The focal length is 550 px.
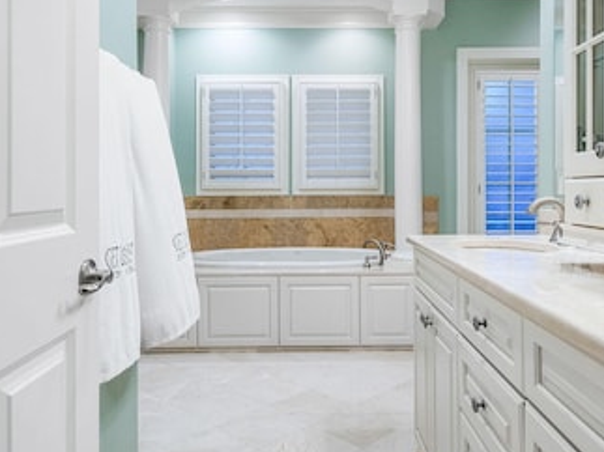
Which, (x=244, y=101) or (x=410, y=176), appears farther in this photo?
(x=244, y=101)

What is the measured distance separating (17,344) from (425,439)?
159 centimetres

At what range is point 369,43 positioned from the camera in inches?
179

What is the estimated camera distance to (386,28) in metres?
4.52

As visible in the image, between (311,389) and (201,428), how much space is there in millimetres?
669

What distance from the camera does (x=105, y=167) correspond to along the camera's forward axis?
4.68 feet

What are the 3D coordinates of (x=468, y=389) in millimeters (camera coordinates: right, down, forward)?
(447, 431, 1468)

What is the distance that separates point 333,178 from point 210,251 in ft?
3.91

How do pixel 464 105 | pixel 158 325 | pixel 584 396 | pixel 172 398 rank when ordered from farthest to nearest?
pixel 464 105 > pixel 172 398 > pixel 158 325 > pixel 584 396

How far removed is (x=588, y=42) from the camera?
1.31 m

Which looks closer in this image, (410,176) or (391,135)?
(410,176)

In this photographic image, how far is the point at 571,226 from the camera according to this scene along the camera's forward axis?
4.67ft

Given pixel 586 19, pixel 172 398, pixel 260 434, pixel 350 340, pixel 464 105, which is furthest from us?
pixel 464 105

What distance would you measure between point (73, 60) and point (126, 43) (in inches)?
30.3

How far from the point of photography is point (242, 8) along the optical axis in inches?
177

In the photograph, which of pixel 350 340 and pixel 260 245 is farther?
pixel 260 245

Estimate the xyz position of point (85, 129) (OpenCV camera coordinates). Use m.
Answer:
(-0.43, -0.20, 1.11)

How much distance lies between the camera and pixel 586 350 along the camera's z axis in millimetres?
771

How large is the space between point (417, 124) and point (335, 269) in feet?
3.85

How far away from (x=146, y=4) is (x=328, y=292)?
236cm

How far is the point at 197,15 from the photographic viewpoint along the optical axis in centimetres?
456

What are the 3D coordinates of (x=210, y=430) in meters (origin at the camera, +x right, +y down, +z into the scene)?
(-0.41, 0.92, 2.60)

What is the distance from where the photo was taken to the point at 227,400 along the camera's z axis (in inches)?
115
